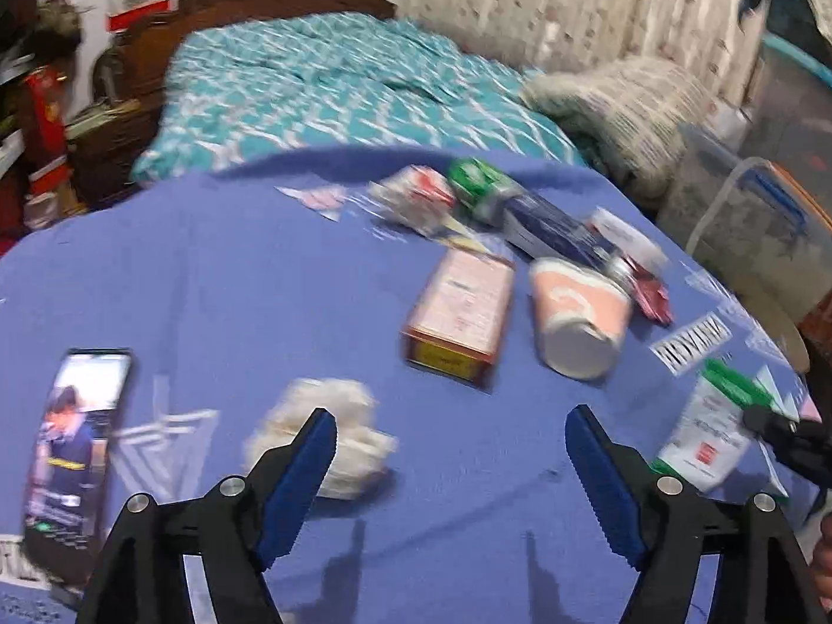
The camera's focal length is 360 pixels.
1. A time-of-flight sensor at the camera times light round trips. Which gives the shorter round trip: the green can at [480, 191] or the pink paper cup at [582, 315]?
the pink paper cup
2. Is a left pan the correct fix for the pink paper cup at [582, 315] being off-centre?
no
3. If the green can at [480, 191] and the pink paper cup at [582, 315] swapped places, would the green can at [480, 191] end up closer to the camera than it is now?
yes
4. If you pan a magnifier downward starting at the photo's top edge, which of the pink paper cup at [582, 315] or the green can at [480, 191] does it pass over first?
the green can
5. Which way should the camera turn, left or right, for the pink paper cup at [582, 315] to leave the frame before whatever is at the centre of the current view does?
left
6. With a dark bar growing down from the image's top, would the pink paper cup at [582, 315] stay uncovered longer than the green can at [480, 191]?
yes
